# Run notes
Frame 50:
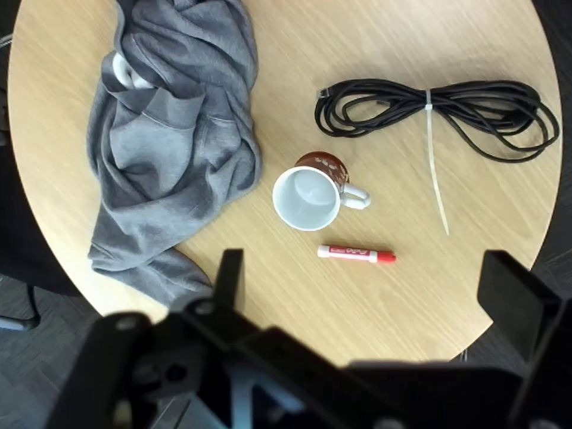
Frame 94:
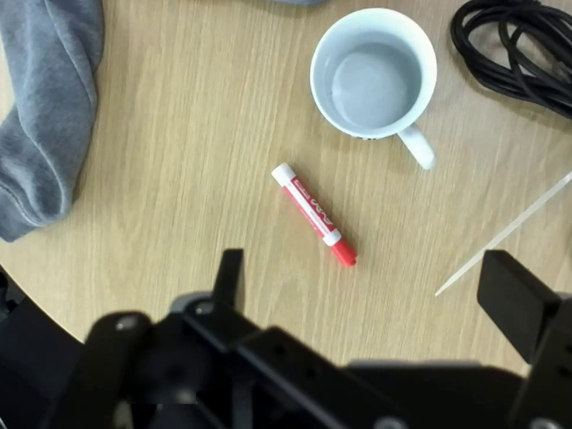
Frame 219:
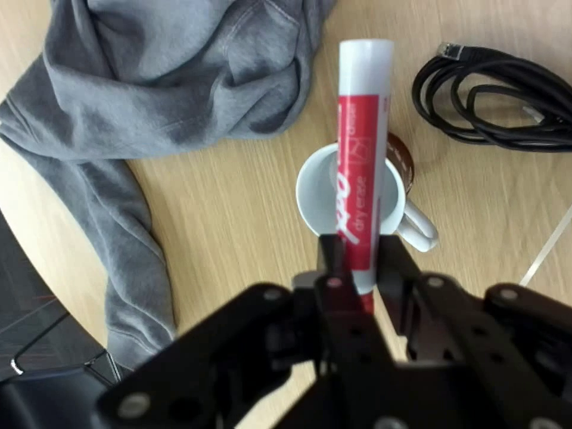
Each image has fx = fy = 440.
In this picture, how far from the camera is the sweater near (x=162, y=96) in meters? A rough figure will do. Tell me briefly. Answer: Maybe 0.42 m.
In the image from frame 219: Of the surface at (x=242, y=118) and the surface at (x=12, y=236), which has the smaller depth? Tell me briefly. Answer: The surface at (x=242, y=118) is nearer the lens.
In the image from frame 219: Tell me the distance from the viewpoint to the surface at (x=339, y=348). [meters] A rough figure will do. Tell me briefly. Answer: Its depth is about 0.09 m.
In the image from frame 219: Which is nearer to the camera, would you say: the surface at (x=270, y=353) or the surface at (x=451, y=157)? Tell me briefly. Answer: The surface at (x=270, y=353) sits closer.
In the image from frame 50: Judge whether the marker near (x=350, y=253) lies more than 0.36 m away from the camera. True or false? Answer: True
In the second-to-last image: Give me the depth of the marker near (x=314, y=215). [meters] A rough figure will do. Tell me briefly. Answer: It's about 0.42 m away.
